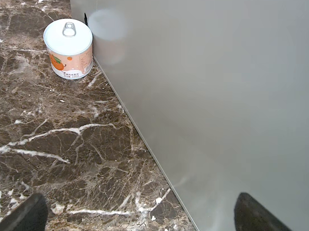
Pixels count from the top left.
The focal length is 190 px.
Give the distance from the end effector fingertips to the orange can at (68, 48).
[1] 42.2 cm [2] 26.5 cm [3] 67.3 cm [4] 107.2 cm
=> [2]
